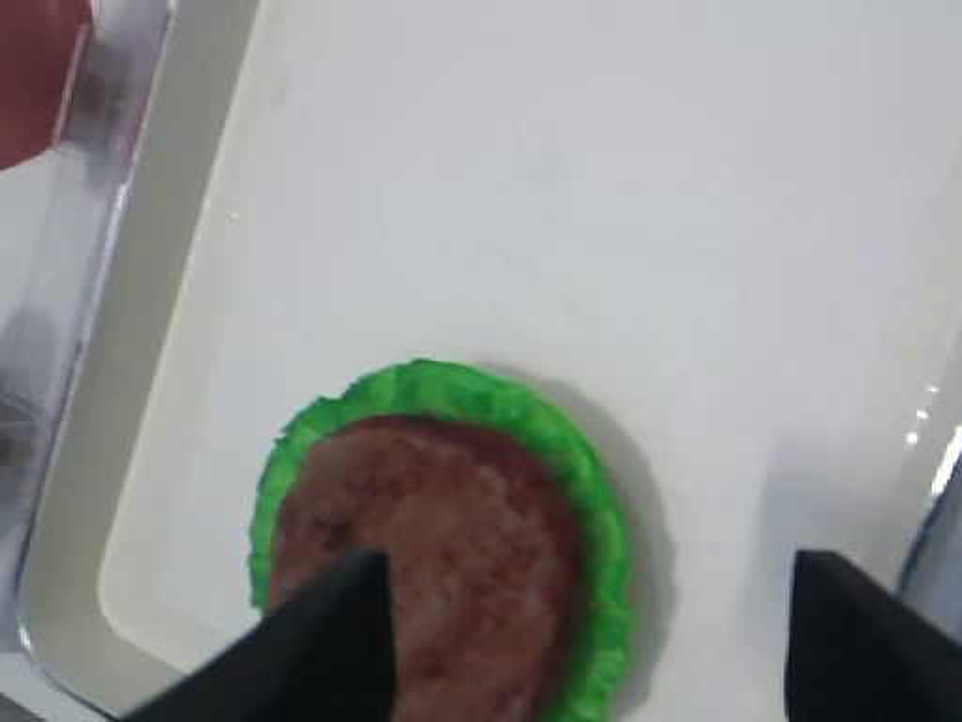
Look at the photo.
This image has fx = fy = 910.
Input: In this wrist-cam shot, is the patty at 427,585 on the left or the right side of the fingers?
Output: left
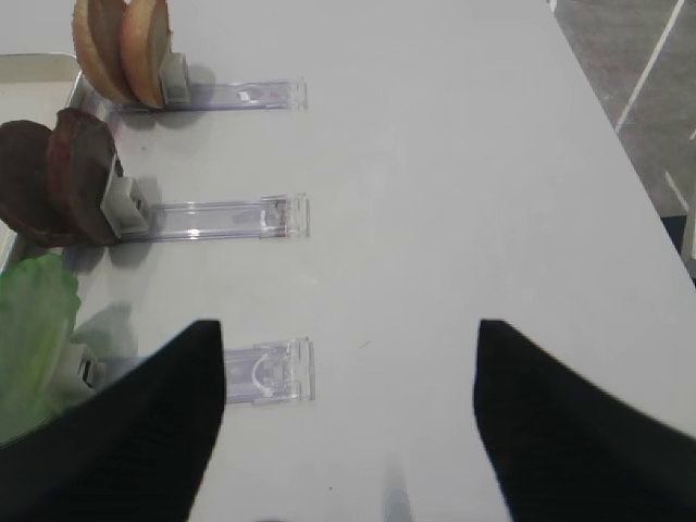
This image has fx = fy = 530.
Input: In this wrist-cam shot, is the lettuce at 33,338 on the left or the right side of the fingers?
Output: left
